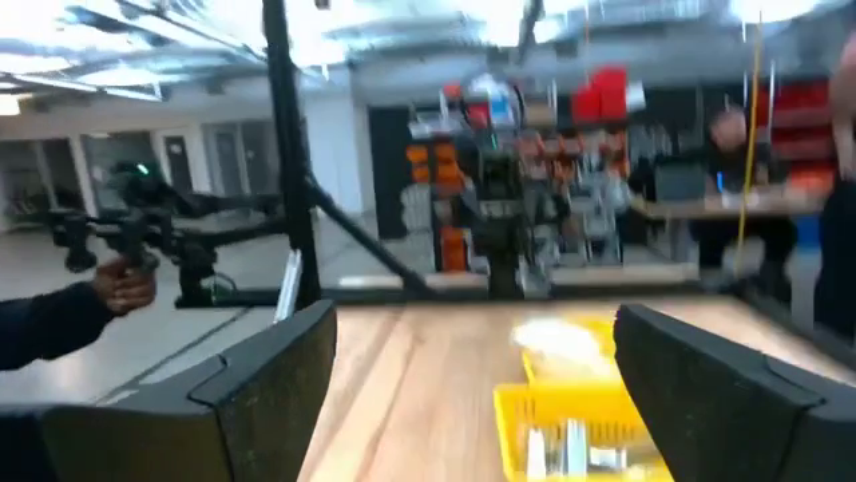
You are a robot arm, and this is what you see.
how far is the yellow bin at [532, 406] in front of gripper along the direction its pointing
It's 0.208 metres.
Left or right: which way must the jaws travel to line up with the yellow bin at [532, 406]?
That's right.
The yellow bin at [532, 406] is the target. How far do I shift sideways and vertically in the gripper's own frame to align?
Go 0.079 metres to the right and 0.210 metres down.
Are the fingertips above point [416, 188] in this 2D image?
No.
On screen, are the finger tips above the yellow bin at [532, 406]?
Yes.
